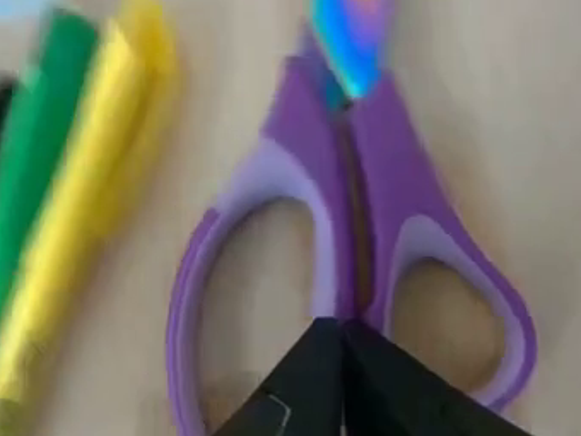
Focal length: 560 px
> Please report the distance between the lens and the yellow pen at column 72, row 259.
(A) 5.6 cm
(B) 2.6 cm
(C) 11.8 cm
C
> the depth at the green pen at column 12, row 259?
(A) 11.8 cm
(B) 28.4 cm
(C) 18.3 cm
A
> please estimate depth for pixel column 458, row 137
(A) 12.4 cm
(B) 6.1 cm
A
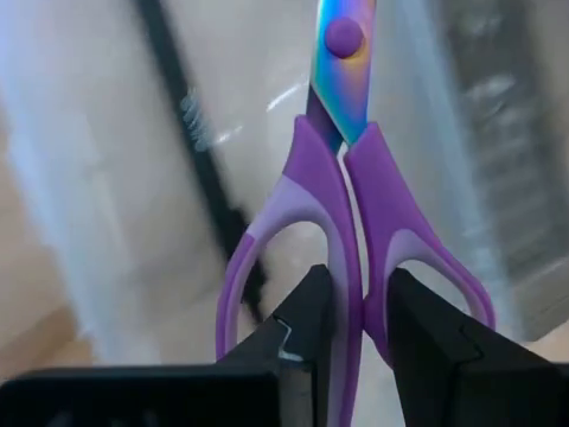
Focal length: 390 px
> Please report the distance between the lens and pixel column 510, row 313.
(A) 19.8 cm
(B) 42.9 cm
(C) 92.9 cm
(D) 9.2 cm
A
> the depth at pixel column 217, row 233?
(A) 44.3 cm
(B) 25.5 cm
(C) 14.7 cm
C
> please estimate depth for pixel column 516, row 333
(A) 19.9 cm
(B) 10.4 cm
A
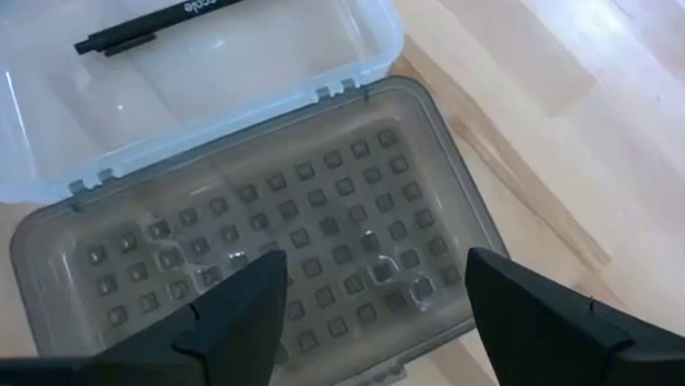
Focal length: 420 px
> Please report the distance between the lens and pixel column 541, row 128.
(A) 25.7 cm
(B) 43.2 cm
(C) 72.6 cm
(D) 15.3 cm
A
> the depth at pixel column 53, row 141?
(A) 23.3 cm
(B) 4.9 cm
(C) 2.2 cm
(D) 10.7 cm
A
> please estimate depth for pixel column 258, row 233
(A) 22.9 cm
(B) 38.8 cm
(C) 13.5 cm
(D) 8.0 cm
A
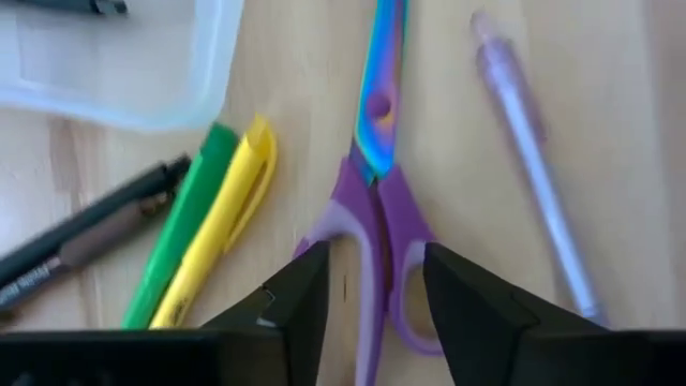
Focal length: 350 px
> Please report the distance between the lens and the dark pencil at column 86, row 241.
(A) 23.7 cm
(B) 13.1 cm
B
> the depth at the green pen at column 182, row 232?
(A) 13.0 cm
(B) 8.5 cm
A
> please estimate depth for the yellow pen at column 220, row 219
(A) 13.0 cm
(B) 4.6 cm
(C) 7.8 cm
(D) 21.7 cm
A
